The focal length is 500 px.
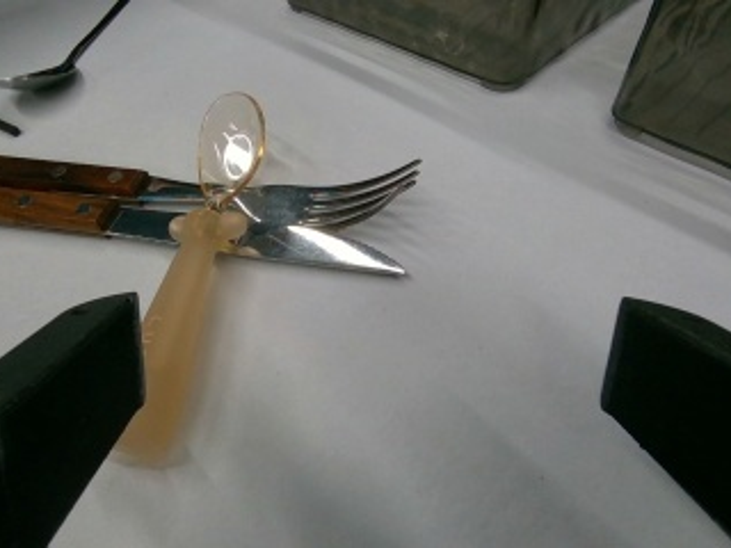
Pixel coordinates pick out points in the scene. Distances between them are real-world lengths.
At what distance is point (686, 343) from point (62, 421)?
0.088 meters

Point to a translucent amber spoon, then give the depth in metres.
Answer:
[179,320], 0.136 metres

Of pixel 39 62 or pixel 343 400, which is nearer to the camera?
pixel 343 400

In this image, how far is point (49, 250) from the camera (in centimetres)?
17.3

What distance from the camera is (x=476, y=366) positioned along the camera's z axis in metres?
0.136

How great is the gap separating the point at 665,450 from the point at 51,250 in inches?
7.47

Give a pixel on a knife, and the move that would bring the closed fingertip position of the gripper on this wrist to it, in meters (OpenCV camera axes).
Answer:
(304, 245), offset (-0.019, -0.016, 0.049)

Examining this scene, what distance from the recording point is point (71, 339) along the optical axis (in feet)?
0.218

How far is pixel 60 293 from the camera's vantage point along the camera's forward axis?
6.29 inches

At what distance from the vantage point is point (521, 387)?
0.132 metres

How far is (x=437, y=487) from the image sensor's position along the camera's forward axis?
118mm

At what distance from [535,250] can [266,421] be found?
0.096m

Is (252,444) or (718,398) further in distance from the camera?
(252,444)

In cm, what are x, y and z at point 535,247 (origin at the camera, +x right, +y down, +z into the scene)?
(5.3, -0.8, 16.0)

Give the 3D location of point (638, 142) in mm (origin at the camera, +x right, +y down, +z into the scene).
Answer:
(97, -47, 186)

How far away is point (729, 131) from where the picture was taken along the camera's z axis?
0.553 feet

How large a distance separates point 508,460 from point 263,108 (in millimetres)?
171

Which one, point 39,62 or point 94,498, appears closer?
point 94,498

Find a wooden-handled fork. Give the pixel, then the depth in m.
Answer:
(341,192), 0.173 m

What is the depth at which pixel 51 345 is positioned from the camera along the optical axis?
0.065 meters
